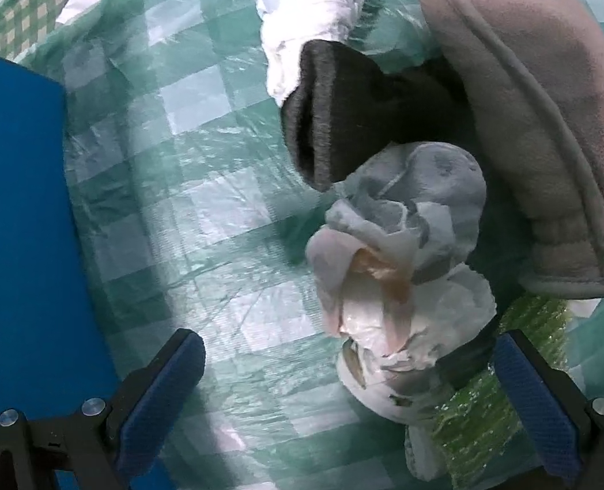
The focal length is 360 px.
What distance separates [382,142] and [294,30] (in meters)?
0.06

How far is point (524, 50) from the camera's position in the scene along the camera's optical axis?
0.336 ft

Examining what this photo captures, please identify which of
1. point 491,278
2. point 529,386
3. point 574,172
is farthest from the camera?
point 491,278

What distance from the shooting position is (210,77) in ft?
0.54

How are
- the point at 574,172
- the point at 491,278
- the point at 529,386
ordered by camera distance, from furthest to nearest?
the point at 491,278
the point at 574,172
the point at 529,386

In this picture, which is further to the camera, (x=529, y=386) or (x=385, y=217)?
(x=385, y=217)

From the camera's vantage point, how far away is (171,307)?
179mm

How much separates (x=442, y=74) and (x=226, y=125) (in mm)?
105

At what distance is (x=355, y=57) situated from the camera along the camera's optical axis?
0.353 ft

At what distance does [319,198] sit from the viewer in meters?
0.17

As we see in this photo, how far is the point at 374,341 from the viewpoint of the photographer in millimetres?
115

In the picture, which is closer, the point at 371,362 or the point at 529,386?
the point at 529,386

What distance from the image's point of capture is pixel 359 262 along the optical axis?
101 millimetres

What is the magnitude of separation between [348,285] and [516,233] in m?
0.11

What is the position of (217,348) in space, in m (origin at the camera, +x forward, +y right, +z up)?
(0.179, -0.046, -0.055)

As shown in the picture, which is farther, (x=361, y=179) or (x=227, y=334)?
(x=227, y=334)

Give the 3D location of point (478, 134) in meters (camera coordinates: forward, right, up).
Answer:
(0.130, 0.073, 0.047)

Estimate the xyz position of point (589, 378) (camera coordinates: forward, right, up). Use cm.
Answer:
(16.1, 18.4, -9.2)

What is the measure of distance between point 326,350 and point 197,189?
0.10m

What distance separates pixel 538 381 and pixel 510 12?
0.460 ft

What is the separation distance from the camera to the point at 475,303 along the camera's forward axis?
0.373 ft

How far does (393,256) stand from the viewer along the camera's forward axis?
0.10 metres
